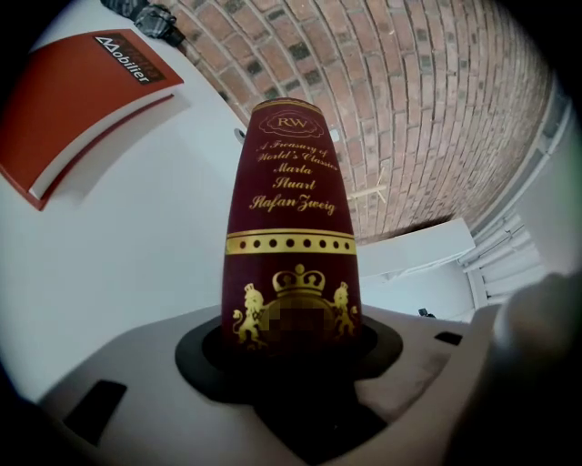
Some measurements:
Operator: Guess how far the point at x=232, y=239 is from the lens.
A. 93.3 cm
B. 42.7 cm
C. 8.9 cm
D. 19.5 cm
Robot: C.
Operator: Guess how far the point at x=327, y=123 is from the lens.
A. 9.9 cm
B. 22.8 cm
C. 34.7 cm
D. 15.0 cm
Robot: C.
Operator: Guess how far the point at x=313, y=117 is from the lens.
A. 10.7 cm
B. 22.5 cm
C. 5.0 cm
D. 2.4 cm
Robot: A.
Operator: Guess how far the point at x=323, y=302 is from the lens.
A. 26.3 cm
B. 14.3 cm
C. 7.8 cm
Robot: C.
